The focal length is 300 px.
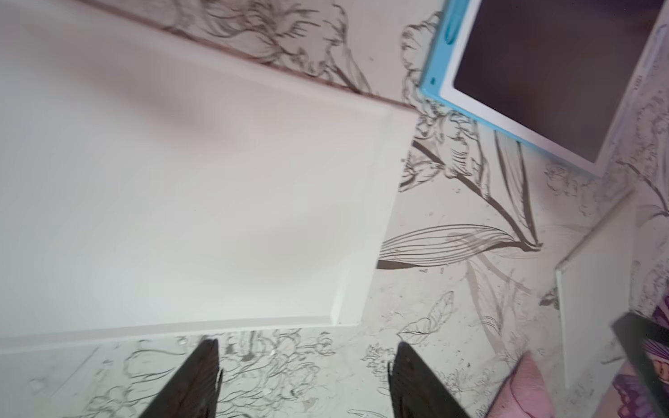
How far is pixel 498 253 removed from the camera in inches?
12.10

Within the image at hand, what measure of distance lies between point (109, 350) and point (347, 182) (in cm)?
16.3

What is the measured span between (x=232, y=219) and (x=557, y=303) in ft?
1.356

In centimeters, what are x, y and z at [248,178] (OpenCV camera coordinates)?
(-4.9, -1.6, 16.6)

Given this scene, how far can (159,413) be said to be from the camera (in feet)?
0.204

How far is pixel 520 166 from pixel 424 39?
0.499 feet

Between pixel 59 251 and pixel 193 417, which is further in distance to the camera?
pixel 59 251

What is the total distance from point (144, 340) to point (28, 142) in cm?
11.2

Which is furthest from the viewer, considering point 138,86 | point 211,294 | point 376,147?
point 376,147

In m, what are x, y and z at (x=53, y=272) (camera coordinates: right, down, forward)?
(-0.135, 0.028, 0.135)

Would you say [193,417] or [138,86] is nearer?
[193,417]

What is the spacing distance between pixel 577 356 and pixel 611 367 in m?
0.157

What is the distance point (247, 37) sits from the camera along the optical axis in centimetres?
14.3

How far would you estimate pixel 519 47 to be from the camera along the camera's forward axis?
0.757 ft

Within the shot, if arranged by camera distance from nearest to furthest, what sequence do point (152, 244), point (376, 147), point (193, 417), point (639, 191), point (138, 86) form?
1. point (193, 417)
2. point (138, 86)
3. point (152, 244)
4. point (376, 147)
5. point (639, 191)

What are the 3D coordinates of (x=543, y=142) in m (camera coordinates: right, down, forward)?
(0.184, -0.057, 0.283)

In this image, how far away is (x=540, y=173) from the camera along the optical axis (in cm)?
29.8

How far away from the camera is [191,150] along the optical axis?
147 millimetres

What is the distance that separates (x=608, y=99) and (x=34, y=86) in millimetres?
436

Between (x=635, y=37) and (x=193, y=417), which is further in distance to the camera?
(x=635, y=37)

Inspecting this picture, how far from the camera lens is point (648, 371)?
0.720 ft

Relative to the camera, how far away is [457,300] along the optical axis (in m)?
0.299

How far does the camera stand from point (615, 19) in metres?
0.276
